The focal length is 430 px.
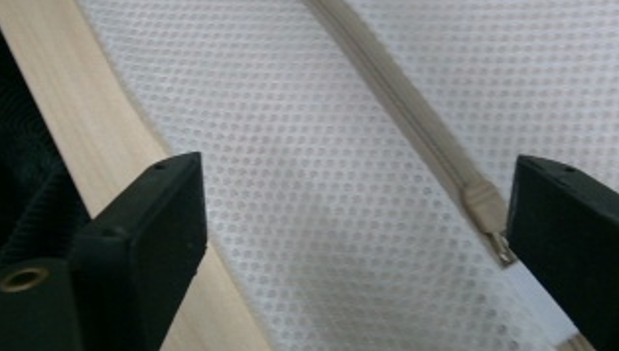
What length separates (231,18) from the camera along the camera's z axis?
0.166 m

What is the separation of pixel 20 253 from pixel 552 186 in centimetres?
19.4

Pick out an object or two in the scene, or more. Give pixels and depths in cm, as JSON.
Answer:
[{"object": "zipper", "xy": [375, 85], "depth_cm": 15.3}]

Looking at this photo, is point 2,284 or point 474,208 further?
point 474,208

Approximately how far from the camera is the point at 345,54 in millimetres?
157

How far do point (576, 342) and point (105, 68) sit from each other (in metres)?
0.192

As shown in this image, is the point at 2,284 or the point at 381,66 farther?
the point at 381,66

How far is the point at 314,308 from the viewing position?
14.3 cm

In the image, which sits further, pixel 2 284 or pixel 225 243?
pixel 225 243

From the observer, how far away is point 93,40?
0.173 metres

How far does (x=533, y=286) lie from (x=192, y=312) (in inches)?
4.38

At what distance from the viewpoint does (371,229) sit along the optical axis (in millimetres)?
144

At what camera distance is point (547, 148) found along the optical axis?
0.462 ft

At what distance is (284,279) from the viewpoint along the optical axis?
146 millimetres

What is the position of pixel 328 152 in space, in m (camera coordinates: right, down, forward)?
(0.007, -0.008, 0.151)

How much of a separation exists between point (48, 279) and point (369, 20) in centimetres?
13.3

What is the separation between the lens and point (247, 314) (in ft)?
0.477

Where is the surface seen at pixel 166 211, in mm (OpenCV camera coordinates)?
(-25, 6, 78)
